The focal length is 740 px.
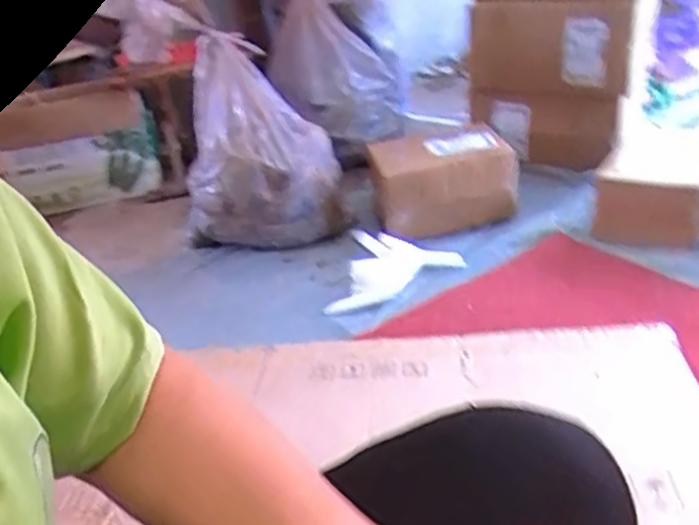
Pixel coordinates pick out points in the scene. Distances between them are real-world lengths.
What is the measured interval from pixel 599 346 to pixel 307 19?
1.118 metres

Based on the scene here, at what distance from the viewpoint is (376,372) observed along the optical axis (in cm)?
110.9

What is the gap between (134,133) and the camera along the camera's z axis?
6.177 feet

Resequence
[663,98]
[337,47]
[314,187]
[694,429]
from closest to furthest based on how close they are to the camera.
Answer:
[694,429] < [314,187] < [337,47] < [663,98]

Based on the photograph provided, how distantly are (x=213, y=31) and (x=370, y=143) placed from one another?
19.36 inches

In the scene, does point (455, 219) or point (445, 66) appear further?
point (445, 66)

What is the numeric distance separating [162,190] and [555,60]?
1.003 metres

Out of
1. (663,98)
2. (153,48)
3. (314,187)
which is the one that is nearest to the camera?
(153,48)

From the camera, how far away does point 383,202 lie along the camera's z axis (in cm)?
156.3

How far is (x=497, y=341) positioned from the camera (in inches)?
44.17

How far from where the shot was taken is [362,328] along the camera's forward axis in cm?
128.5

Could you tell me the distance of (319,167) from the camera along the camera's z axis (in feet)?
4.928

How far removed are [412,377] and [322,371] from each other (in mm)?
142

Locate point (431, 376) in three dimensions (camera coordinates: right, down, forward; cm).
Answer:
(12.1, 16.7, 108.1)

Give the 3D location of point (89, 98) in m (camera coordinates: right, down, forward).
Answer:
(-0.665, -0.420, 1.881)

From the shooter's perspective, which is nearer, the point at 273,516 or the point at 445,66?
the point at 273,516

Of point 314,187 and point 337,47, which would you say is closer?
point 314,187

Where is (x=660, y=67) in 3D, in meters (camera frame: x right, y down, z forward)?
(0.945, -0.595, 2.237)

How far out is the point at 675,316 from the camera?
3.998ft

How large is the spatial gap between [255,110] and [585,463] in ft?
3.770

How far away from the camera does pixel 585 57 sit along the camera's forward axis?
1.647 metres

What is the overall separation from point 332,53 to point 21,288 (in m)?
1.602

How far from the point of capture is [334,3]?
69.85 inches
